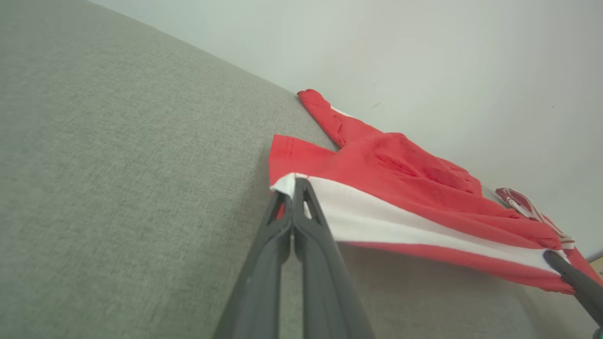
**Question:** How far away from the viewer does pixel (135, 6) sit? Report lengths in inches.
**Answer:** ~17.9 inches

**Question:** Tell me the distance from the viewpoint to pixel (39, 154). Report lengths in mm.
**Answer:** ~140 millimetres

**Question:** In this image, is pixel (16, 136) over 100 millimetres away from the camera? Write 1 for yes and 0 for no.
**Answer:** 1

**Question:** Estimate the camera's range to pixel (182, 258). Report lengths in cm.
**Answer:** ~14.0 centimetres

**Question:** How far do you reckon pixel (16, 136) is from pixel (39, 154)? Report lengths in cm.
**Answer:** ~2.0 centimetres

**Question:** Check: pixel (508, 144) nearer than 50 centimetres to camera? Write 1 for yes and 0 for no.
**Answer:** 0

